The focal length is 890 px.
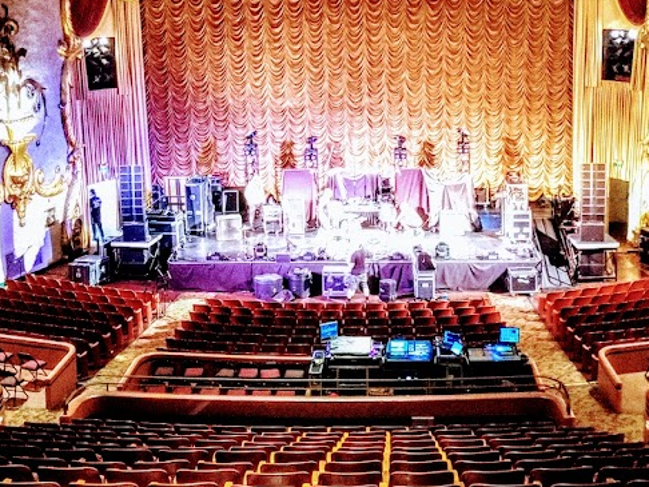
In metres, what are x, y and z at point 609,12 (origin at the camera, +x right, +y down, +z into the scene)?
(5.92, -4.79, 18.03)

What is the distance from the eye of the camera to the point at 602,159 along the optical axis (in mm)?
19103

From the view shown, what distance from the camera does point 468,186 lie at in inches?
768

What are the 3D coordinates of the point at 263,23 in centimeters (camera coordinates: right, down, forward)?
(-138, -502, 1984)

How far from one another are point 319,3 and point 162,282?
23.6ft

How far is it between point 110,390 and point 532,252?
29.6 feet

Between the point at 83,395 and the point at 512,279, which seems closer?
the point at 83,395

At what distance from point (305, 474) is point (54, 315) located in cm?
847

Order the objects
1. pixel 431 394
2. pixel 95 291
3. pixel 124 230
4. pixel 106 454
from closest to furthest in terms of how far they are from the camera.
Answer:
pixel 106 454 < pixel 431 394 < pixel 95 291 < pixel 124 230

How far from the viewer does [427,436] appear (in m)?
9.10

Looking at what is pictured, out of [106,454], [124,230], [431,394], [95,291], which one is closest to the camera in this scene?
[106,454]

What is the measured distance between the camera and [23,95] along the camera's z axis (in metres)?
16.8

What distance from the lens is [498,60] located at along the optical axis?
64.5 ft

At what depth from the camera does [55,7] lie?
1726cm

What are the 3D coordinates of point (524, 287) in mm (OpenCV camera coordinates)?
(3773, 812, 16897)

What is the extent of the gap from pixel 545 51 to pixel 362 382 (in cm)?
1139

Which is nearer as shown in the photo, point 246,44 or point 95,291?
point 95,291

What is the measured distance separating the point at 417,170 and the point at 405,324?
744cm

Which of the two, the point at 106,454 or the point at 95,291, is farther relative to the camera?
the point at 95,291

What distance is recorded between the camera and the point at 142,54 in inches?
787

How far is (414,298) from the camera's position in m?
16.6

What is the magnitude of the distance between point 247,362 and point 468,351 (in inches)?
113

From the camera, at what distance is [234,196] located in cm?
1917
